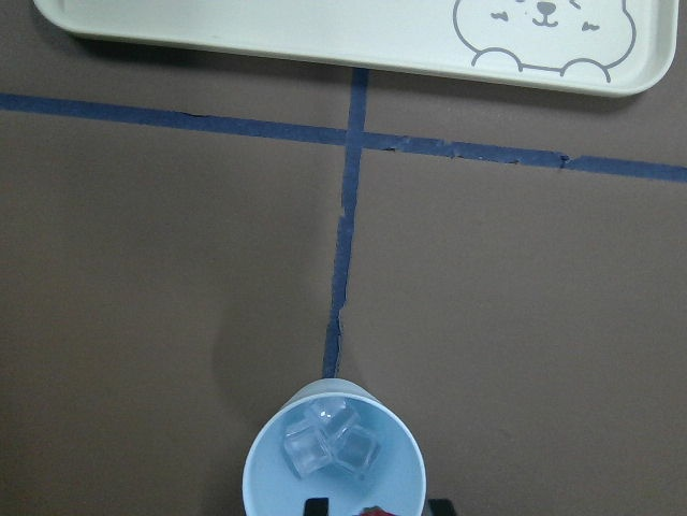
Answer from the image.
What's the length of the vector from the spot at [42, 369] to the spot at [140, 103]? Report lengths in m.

0.164 meters

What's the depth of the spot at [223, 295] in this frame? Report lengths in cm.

29.2 centimeters

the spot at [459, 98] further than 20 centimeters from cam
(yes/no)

yes

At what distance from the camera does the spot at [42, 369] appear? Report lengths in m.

0.287 meters

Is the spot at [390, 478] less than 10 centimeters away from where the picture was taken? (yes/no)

no

